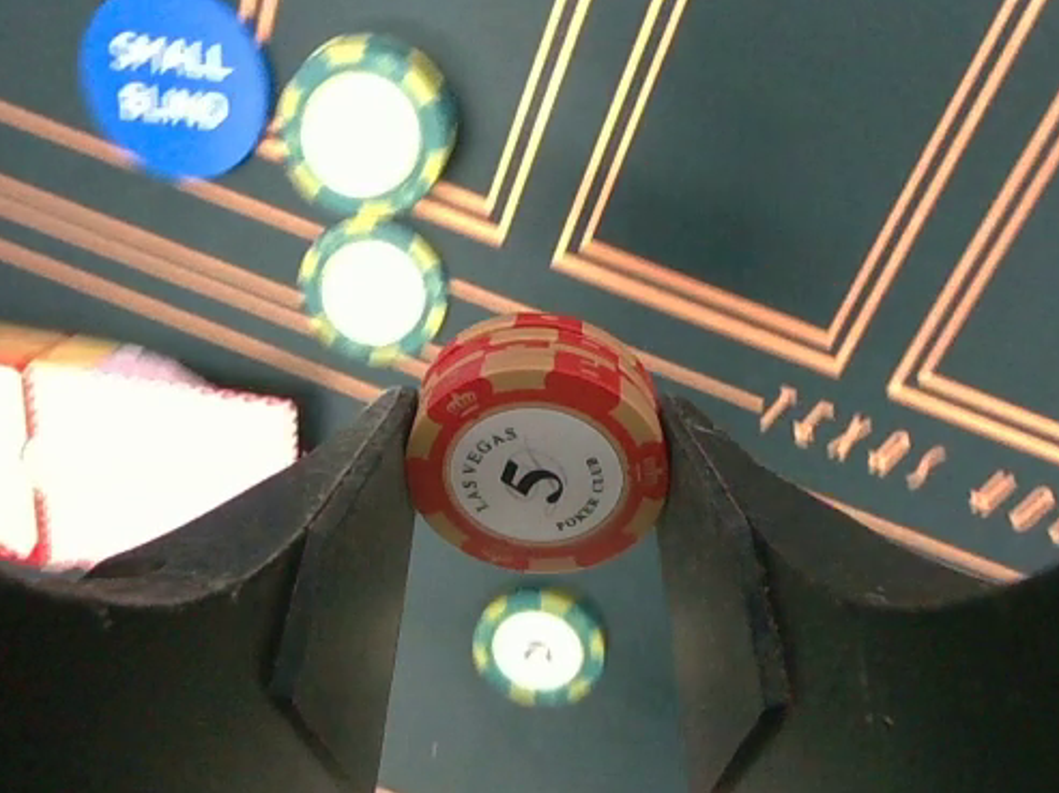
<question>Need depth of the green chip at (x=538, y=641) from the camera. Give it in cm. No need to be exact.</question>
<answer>25 cm, roughly.</answer>
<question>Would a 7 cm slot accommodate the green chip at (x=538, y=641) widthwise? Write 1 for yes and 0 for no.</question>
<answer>1</answer>
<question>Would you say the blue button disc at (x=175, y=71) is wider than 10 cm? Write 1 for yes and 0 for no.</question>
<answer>0</answer>
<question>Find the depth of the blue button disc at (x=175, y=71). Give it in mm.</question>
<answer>Its depth is about 208 mm.</answer>
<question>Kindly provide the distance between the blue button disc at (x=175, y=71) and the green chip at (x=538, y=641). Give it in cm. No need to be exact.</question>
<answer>Roughly 19 cm.</answer>
